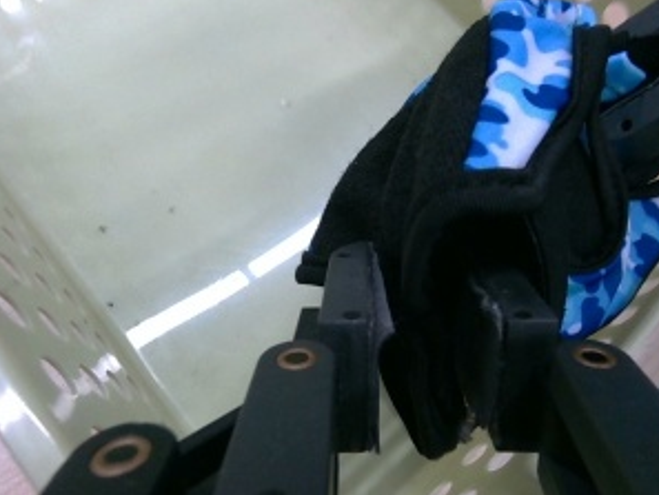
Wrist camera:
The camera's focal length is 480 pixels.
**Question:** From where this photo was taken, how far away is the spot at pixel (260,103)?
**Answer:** About 19.1 centimetres.

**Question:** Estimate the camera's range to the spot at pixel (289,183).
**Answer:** About 18.0 centimetres.

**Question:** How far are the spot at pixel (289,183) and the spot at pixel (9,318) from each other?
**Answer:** About 10.5 centimetres.

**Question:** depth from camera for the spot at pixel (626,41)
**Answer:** About 11.1 centimetres.

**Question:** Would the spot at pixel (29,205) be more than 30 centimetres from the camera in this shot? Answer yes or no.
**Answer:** No.

